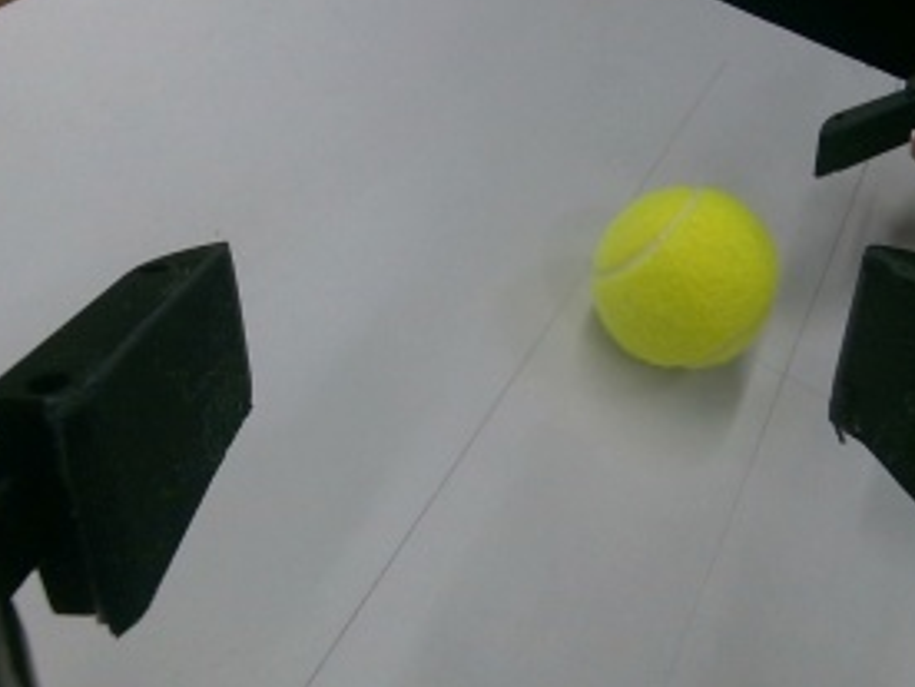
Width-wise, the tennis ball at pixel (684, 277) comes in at 63 millimeters.
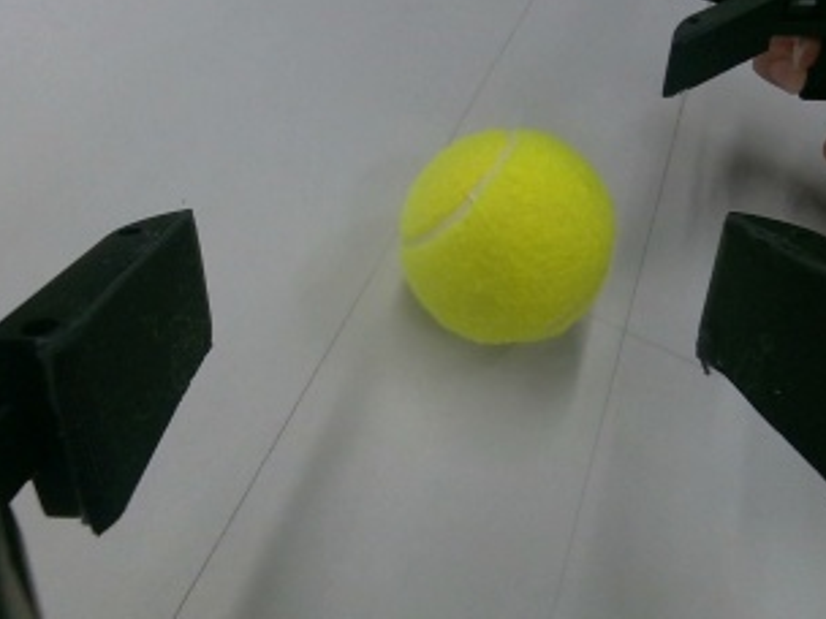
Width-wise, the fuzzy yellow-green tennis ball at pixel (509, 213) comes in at 62 millimeters.
